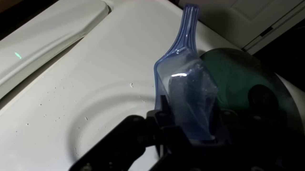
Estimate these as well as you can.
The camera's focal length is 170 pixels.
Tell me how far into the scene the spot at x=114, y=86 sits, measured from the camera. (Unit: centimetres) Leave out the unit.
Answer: 23.9
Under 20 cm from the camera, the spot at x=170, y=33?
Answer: Nope
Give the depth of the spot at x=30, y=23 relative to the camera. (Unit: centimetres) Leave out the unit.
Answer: 26.1
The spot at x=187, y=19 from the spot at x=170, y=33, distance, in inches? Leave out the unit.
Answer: 5.4
